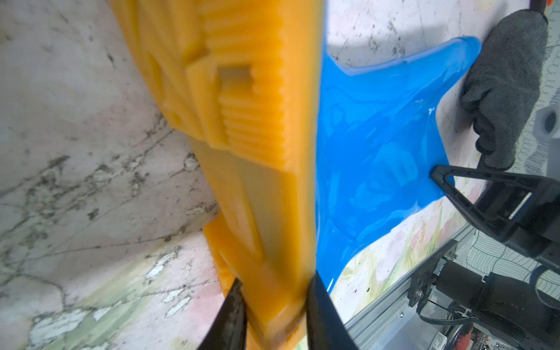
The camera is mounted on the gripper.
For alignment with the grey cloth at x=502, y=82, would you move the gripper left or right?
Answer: That's right.
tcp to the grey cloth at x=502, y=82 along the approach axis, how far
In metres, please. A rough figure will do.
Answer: It's 0.19 m.
